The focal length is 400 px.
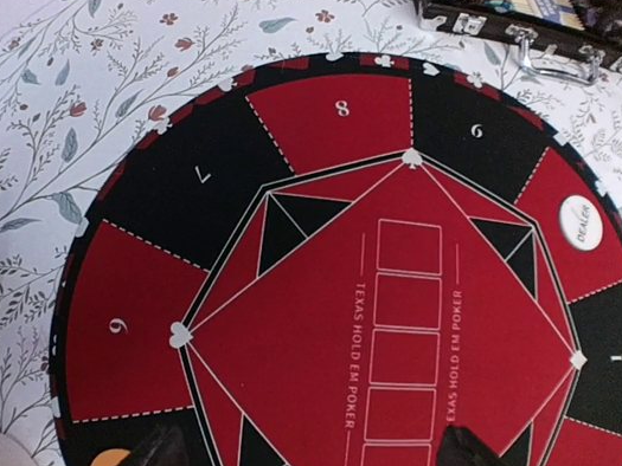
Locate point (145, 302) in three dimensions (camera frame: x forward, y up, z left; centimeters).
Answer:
(24.3, -4.4, 10.7)

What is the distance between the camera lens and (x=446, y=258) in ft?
0.875

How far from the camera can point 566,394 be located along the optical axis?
243 mm

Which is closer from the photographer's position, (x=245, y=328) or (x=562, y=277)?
(x=245, y=328)

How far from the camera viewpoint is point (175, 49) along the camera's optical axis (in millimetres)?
307

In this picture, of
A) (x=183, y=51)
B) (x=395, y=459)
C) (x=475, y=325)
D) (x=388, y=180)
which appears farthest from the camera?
(x=183, y=51)

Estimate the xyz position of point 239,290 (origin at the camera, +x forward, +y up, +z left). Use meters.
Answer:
(0.250, -0.036, 0.045)

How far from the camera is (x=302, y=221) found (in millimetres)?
267

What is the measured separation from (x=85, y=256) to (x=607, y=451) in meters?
0.424

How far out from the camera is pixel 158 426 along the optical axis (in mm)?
221

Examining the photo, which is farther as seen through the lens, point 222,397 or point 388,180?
point 388,180

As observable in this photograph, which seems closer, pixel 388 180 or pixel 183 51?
pixel 388 180

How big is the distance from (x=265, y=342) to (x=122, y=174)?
0.156 metres

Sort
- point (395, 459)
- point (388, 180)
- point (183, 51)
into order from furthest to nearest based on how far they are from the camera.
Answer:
point (183, 51)
point (388, 180)
point (395, 459)

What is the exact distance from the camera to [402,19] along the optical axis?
1.102ft

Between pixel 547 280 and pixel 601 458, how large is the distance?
156mm

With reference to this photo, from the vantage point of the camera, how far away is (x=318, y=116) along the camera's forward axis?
0.292 metres

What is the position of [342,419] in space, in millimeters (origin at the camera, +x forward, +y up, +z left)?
(231, -115, -20)

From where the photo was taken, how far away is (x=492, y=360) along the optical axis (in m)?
0.247

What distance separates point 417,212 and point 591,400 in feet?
0.673

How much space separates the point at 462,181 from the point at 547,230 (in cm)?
8.1

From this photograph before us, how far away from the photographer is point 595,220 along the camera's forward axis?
28.3 cm

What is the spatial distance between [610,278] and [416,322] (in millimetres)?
184
